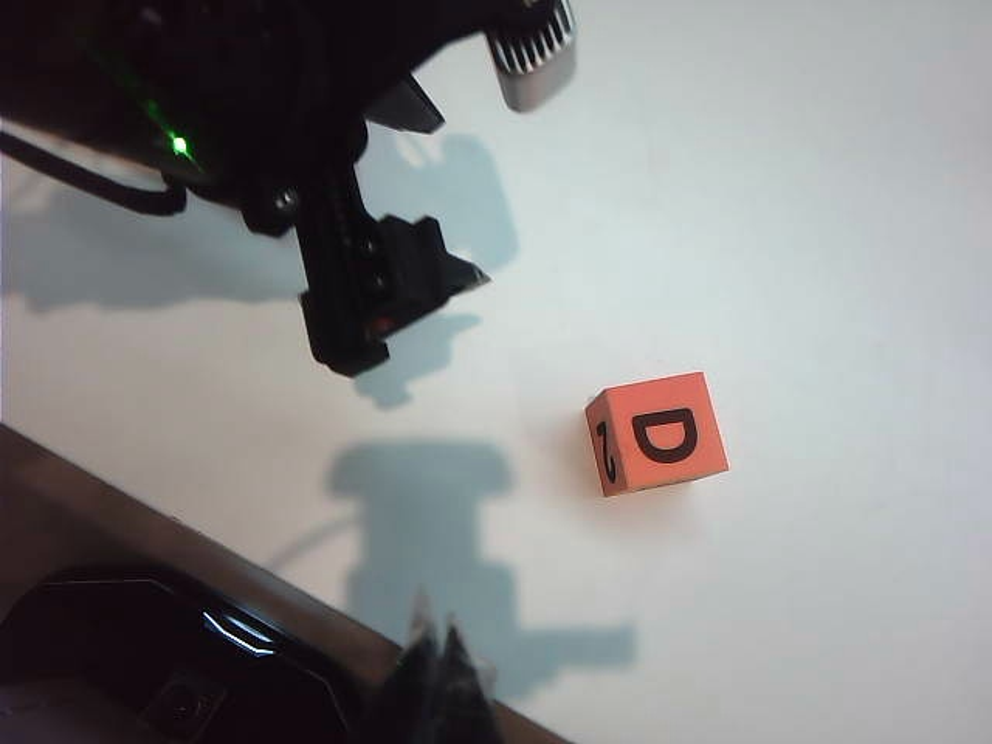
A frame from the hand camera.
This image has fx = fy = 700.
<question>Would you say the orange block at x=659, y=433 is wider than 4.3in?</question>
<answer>nope</answer>
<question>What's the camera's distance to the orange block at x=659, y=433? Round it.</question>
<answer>34cm</answer>
